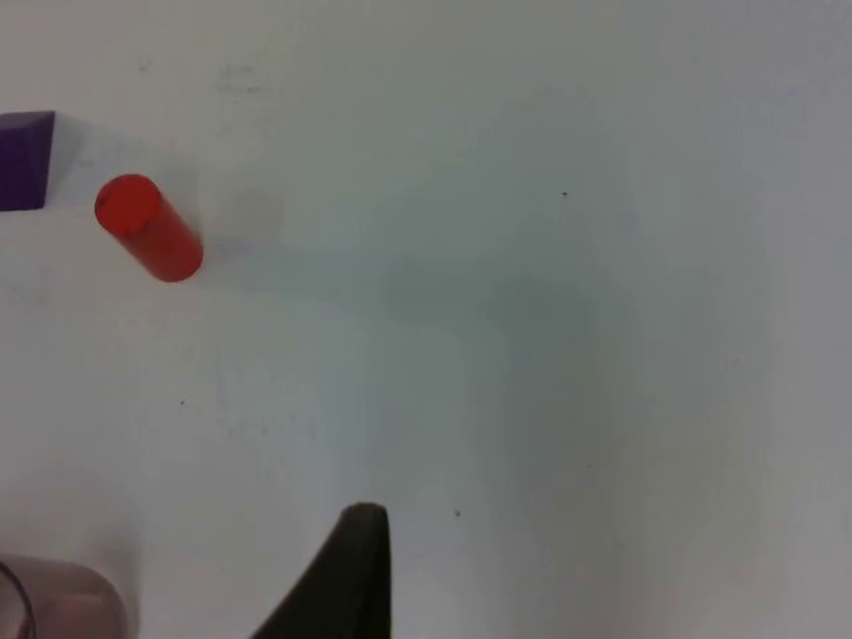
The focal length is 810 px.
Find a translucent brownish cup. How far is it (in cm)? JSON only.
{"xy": [65, 598], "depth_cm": 29.7}
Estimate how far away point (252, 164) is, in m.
0.428
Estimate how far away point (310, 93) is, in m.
0.441
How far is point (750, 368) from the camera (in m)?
0.382
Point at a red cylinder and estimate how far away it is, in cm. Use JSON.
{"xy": [149, 228], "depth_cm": 35.7}
